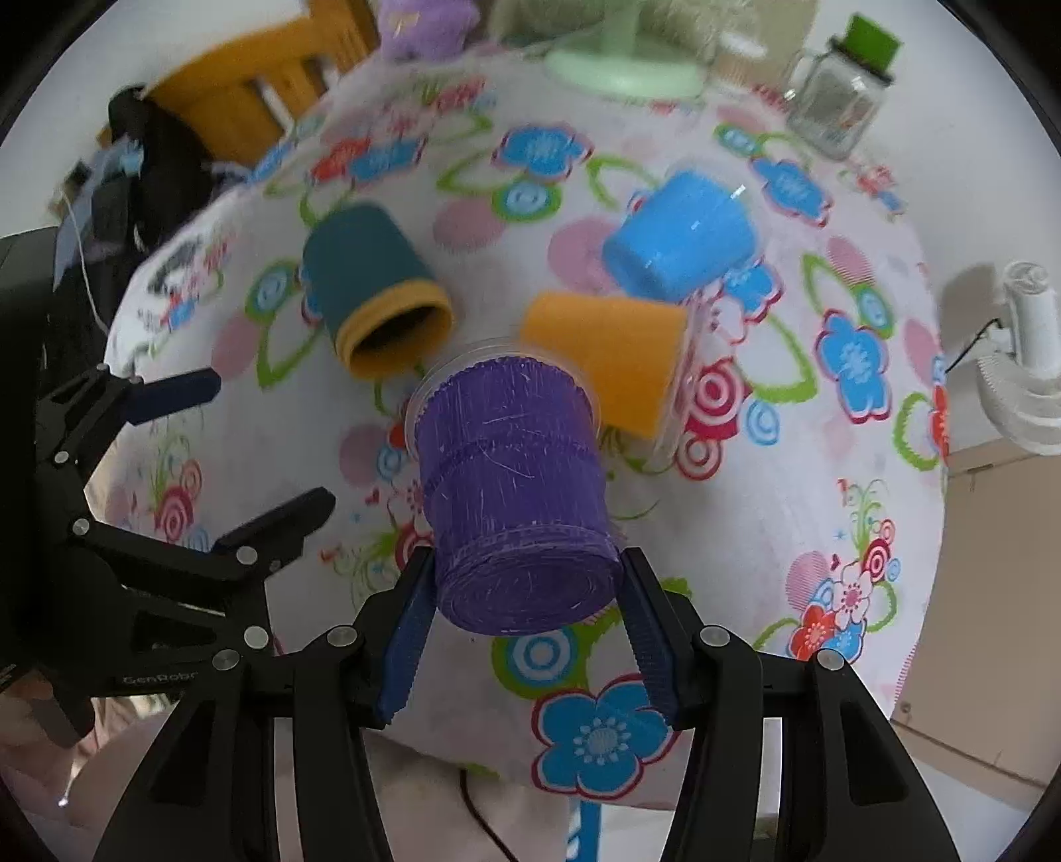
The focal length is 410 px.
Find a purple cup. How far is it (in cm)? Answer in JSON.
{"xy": [512, 502], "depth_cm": 9.9}
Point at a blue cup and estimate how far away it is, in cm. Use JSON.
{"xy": [684, 243], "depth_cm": 18.1}
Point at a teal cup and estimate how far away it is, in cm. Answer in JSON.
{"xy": [376, 288], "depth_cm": 18.2}
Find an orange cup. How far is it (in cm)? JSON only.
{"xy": [611, 355], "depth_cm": 16.6}
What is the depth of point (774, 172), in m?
0.25
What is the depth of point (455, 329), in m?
0.24
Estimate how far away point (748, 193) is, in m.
0.25
